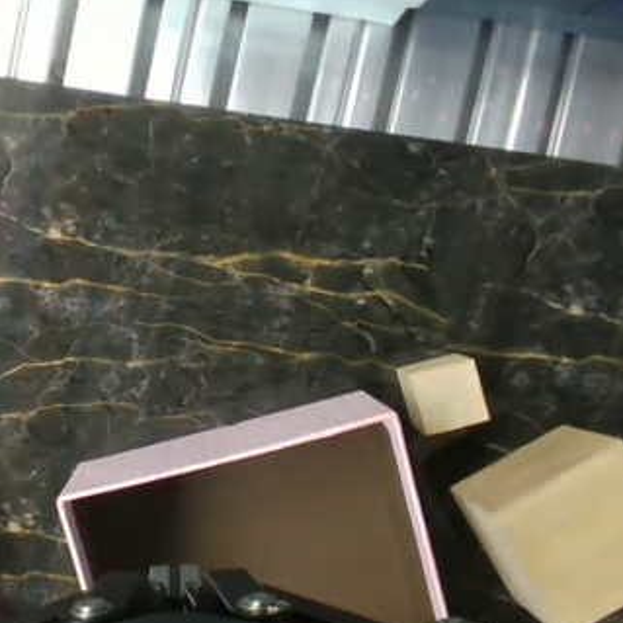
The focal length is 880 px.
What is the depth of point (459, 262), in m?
0.431
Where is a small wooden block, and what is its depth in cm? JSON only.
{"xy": [561, 504], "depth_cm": 34.9}
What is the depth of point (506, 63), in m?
0.426
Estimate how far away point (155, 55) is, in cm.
42.5
